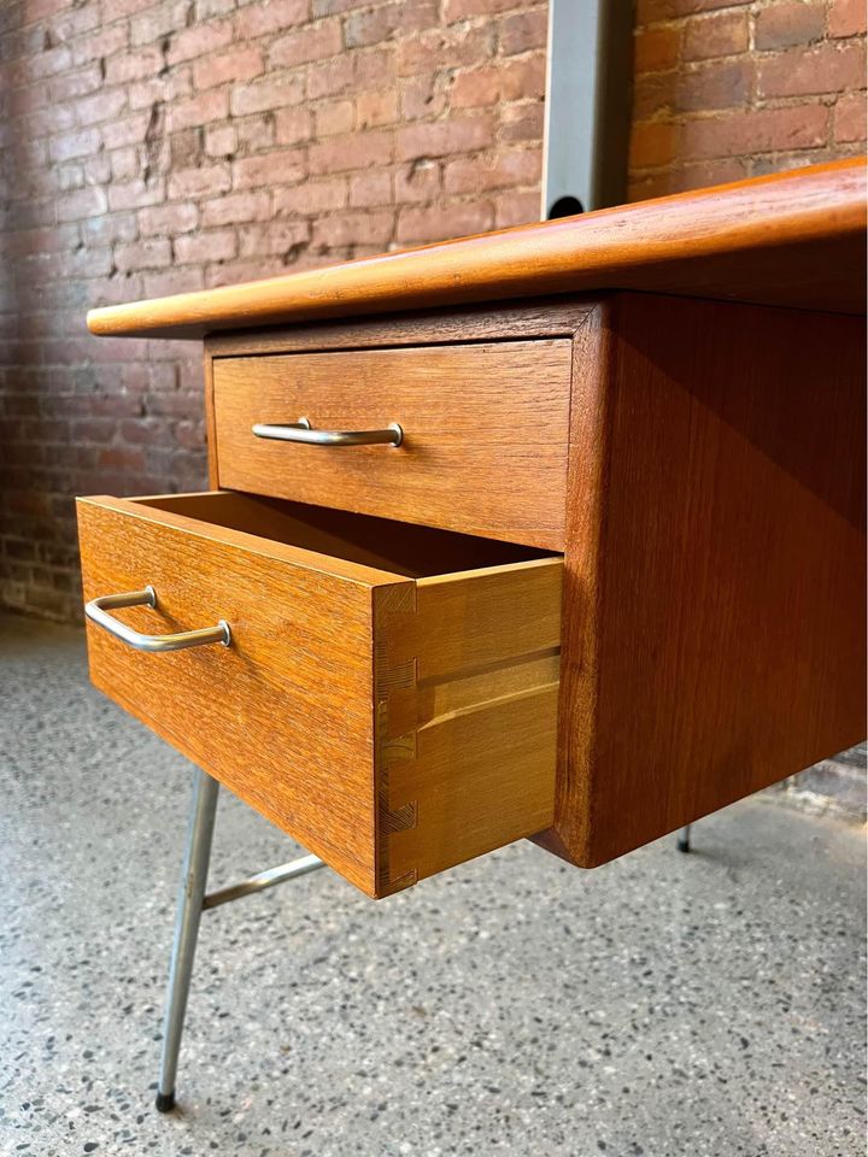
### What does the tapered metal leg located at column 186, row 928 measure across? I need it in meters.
Around 0.02 m.

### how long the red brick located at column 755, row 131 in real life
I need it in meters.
Around 0.21 m.

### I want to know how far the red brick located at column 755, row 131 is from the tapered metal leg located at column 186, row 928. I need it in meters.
Around 1.32 m.

